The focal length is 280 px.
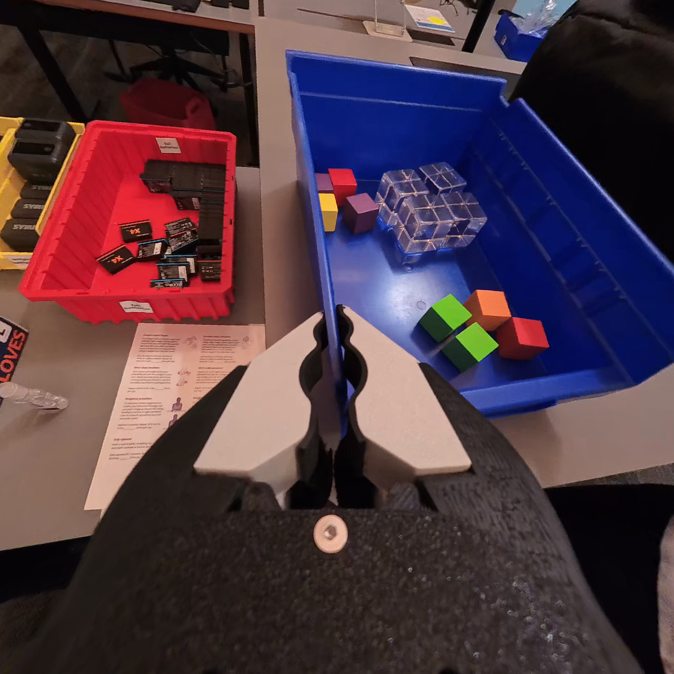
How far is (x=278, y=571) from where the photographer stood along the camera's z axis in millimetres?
45

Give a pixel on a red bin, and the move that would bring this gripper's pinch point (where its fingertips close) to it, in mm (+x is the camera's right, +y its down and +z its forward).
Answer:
(65, 233), offset (-432, -150, 298)

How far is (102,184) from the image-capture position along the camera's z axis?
1.821ft

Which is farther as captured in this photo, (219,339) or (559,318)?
(219,339)

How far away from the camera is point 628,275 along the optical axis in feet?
0.610

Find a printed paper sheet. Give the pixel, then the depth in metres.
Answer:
(153, 401), 0.440 metres

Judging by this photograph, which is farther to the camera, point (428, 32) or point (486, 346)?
point (428, 32)

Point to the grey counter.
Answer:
[277, 226]

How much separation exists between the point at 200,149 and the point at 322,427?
2.250 feet

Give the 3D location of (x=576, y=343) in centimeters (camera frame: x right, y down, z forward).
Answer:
(18.2, 0.5, 21.5)

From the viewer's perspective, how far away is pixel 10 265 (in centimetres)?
46.9

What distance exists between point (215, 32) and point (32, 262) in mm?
1544

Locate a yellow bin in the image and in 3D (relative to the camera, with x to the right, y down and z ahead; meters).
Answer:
[7,175], at (-0.571, -0.280, 0.490)

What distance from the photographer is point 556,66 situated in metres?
0.284

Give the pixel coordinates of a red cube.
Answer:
(342, 184)

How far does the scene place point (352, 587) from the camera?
4.3 centimetres

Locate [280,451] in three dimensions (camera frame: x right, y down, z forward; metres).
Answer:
(-0.013, 0.027, 0.068)

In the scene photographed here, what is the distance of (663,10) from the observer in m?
0.252

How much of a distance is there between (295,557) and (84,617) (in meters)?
0.033

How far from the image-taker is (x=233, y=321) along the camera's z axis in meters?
0.520

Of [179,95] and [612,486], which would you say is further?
[179,95]

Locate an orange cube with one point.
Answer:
(488,308)

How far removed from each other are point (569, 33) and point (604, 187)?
152mm
